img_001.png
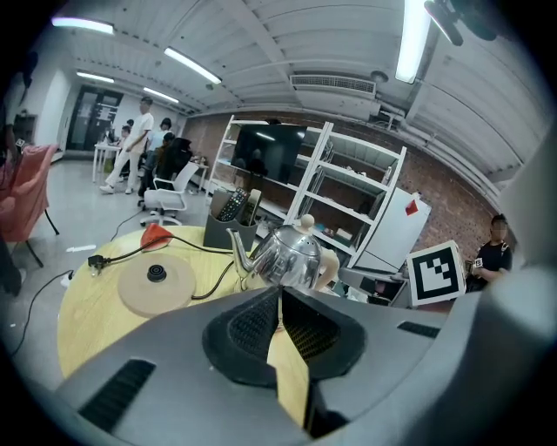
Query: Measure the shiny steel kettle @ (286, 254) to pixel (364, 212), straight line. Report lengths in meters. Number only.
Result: 1.82
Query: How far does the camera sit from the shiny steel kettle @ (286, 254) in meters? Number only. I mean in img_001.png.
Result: 0.20
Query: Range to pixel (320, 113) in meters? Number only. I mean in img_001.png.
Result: 1.91
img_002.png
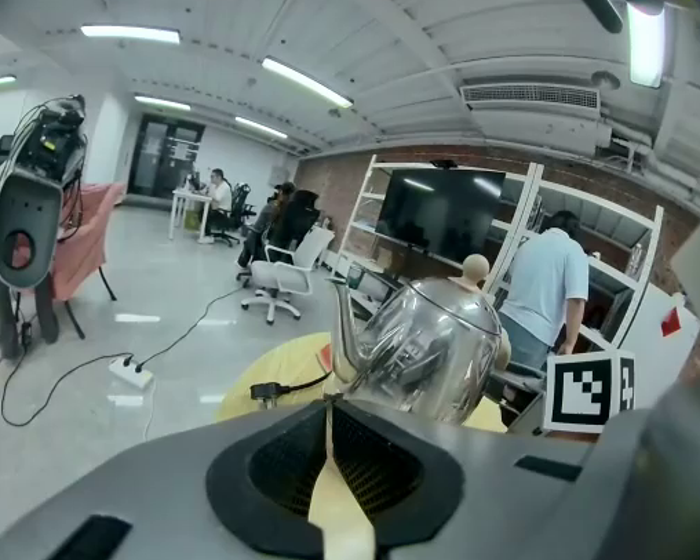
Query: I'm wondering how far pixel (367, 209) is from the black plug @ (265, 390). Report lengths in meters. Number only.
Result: 3.39
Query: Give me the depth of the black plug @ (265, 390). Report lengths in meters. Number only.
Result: 0.20
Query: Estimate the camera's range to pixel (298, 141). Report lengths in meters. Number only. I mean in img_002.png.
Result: 4.84
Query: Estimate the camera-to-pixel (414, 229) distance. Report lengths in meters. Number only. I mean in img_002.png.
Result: 1.88
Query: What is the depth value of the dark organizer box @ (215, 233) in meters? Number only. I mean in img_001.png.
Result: 0.37
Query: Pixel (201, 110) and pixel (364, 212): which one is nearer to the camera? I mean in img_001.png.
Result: pixel (364, 212)
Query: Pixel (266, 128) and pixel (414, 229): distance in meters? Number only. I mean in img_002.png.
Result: 4.17
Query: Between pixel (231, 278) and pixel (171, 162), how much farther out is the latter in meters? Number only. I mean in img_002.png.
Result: 1.67
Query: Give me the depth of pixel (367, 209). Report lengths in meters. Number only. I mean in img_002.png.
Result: 3.32
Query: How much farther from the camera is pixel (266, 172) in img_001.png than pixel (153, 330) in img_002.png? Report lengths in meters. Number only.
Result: 0.67
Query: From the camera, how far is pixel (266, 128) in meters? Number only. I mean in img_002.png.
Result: 3.81
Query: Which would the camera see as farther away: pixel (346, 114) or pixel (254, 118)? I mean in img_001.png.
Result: pixel (254, 118)
